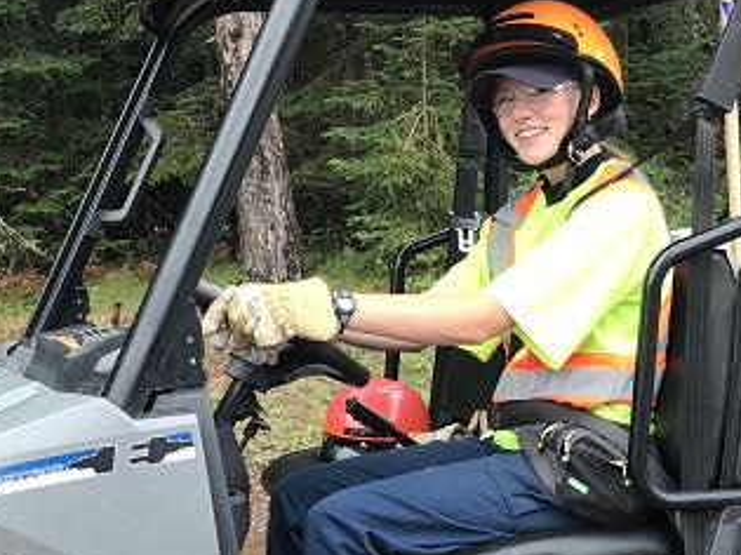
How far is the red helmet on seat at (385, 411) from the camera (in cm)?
402.0
